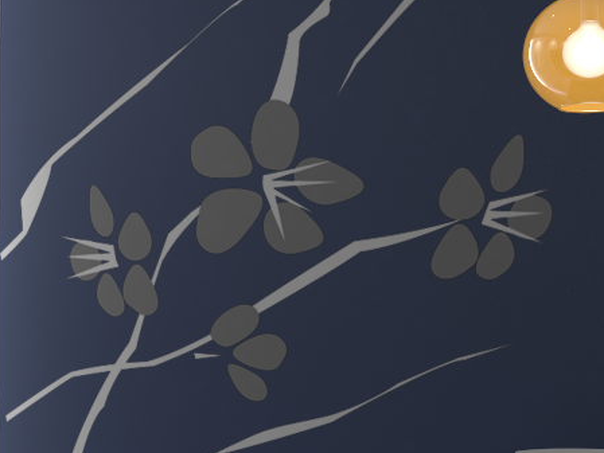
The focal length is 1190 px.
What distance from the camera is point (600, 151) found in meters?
4.64

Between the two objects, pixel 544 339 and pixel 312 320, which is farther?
pixel 312 320

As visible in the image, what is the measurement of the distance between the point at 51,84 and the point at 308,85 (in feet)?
3.95

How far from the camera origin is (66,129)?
5367 mm

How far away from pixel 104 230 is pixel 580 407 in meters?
2.18

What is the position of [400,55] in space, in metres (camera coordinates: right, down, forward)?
(0.41, -0.70, 4.91)

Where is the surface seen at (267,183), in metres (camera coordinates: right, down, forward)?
(-0.15, -0.18, 5.06)

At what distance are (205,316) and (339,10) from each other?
1.42m

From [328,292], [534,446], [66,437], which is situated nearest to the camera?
[534,446]

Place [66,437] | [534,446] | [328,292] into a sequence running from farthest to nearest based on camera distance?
[66,437] → [328,292] → [534,446]

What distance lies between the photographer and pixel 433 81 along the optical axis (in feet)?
16.0

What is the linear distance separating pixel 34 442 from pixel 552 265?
94.8 inches

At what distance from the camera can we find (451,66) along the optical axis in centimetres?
484

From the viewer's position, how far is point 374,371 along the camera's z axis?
4.87m

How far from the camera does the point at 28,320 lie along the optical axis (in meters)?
5.37

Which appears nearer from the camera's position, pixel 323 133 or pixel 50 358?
pixel 323 133

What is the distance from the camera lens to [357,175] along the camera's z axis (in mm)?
4943

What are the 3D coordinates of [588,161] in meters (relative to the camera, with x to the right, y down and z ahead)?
(1.13, -0.25, 4.65)

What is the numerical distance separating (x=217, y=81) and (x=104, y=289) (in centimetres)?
104

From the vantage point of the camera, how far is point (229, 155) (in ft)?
16.8

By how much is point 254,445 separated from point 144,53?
1769 mm

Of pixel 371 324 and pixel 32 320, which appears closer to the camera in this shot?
pixel 371 324

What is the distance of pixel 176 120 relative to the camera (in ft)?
17.1
